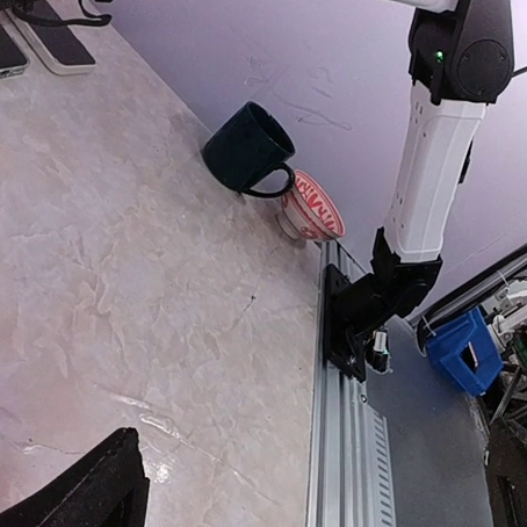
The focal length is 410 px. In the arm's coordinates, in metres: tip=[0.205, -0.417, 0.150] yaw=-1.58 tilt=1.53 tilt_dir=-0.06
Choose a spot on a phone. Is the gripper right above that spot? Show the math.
Phone: pixel (57, 45)
Where the gripper would land: below the picture
Offset right in the picture ≈ -0.250 m
Offset up in the picture ≈ 0.335 m
Picture right, in the arm's axes = (cos(yaw), sin(yaw)) = (cos(-1.58), sin(-1.58)) = (-0.009, -1.000)
Picture up, in the arm's axes = (-sin(yaw), cos(yaw)) = (1.000, -0.009)
Move = offset right × picture right + offset up × picture up = -0.250 × (-0.009, -1.000) + 0.335 × (1.000, -0.009) = (0.337, 0.247) m
New position = tip + move = (0.205, -0.417) + (0.337, 0.247) = (0.542, -0.170) m
Length of the move = √(0.337² + 0.247²) = 0.418 m
Lined up (within 0.02 m)? 0.418 ≥ 0.02, so no
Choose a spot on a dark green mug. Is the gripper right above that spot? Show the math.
Dark green mug: pixel (251, 146)
Where the gripper would land: below the picture
Offset right in the picture ≈ -0.015 m
Offset up in the picture ≈ 0.412 m
Picture right, in the arm's axes = (cos(yaw), sin(yaw)) = (cos(-1.58), sin(-1.58)) = (-0.009, -1.000)
Picture up, in the arm's axes = (-sin(yaw), cos(yaw)) = (1.000, -0.009)
Move = offset right × picture right + offset up × picture up = -0.015 × (-0.009, -1.000) + 0.412 × (1.000, -0.009) = (0.412, 0.011) m
New position = tip + move = (0.205, -0.417) + (0.412, 0.011) = (0.617, -0.406) m
Length of the move = √(0.412² + 0.011²) = 0.412 m
Lined up (within 0.02 m)? 0.412 ≥ 0.02, so no
